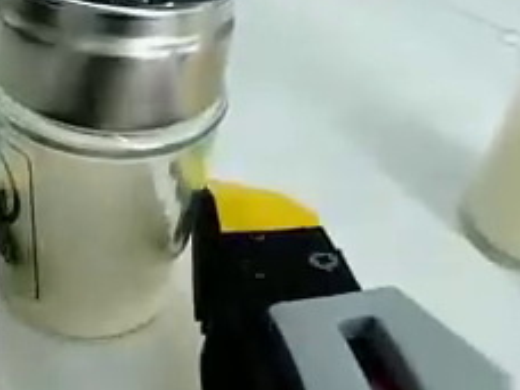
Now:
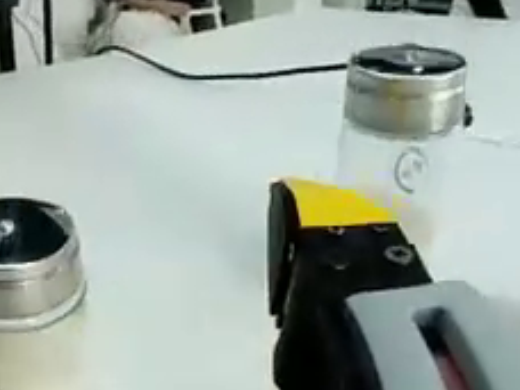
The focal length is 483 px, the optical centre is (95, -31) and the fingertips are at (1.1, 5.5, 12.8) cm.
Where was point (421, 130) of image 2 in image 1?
out of view
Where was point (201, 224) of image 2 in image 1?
[326, 102]
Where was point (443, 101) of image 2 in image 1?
out of view
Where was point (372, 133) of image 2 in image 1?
out of view
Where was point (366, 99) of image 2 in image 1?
out of view
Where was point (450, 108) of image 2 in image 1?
out of view
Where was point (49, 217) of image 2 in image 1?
out of view
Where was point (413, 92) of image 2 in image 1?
out of view
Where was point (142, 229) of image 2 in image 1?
[267, 87]
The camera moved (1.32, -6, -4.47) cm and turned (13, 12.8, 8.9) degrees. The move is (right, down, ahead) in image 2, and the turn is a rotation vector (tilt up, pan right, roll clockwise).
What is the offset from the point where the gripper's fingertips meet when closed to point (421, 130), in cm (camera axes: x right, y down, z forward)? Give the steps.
Same point in image 1: out of view, so can't triangulate
Depth: about 14.0 cm
Right of the camera: about 11.9 cm
Down from the camera: about 5.9 cm
From the fingertips = (right, down, depth) - fingertips = (11.9, 5.9, 14.0) - (1.1, 5.5, 12.8) = (10.8, 0.4, 1.2) cm
Between the fingers? no
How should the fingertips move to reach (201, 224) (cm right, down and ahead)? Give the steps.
Same point in image 1: (326, 102)
Lens distortion: too large to triangulate
Depth: about 26.7 cm
Right of the camera: about 6.7 cm
Down from the camera: about 16.1 cm
From the fingertips = (right, down, depth) - fingertips = (6.7, 16.1, 26.7) - (1.1, 5.5, 12.8) = (5.6, 10.6, 13.9) cm
Between the fingers? no
